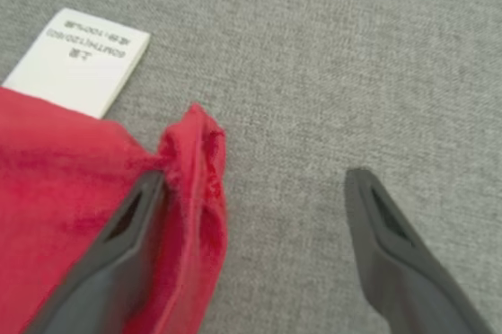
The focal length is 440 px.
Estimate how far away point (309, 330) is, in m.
0.096
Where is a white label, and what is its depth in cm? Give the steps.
Location: (77, 64)
Endpoints: (31, 45), (126, 77)
Apparent size = √((126 − 31)² + (77 − 45)²) = 100 px
Physical size ≈ 2.8 cm
Distance from the camera = focal length × physical size / apparent size = 440 × 2.8 / 100 = 12.3 cm
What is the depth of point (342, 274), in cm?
10.2
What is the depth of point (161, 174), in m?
0.100
